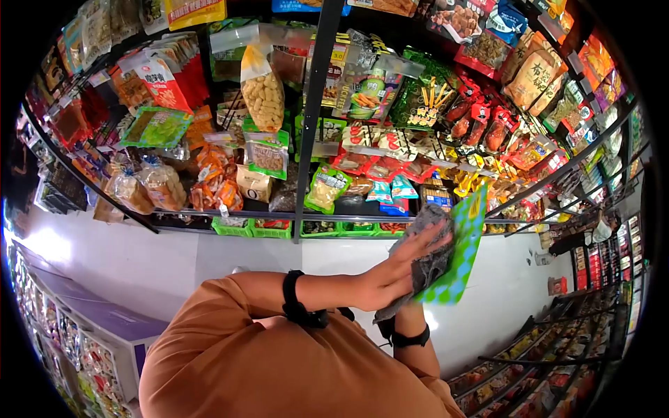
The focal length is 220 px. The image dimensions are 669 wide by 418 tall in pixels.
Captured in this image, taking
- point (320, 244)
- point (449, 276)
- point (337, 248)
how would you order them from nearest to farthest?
point (449, 276) → point (320, 244) → point (337, 248)

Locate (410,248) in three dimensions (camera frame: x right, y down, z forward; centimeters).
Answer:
(11.2, 5.3, 28.5)

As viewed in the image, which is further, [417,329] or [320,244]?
[320,244]

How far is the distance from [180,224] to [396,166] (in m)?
1.427

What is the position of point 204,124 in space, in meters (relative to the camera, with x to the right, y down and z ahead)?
(-0.468, -0.322, 0.645)

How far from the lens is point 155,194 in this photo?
755 millimetres

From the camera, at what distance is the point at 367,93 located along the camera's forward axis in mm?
540

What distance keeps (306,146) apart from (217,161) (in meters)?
0.661

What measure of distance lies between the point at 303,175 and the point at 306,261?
0.985 m

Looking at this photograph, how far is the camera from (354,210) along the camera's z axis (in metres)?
1.143

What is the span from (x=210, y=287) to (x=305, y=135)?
1.235 feet

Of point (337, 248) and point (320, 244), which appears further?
point (337, 248)

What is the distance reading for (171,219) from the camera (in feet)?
4.043

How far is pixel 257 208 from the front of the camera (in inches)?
41.19

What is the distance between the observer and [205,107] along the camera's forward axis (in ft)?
1.903

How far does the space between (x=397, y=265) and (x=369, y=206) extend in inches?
35.02

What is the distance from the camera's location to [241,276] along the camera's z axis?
321 mm

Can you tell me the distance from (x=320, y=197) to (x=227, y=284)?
0.758 metres

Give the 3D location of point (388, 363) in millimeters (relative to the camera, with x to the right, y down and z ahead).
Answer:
(89, 237, 263)

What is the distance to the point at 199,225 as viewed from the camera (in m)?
1.287

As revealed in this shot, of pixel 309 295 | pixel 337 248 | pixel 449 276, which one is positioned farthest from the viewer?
pixel 337 248

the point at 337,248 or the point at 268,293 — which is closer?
the point at 268,293

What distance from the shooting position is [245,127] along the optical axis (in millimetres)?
600
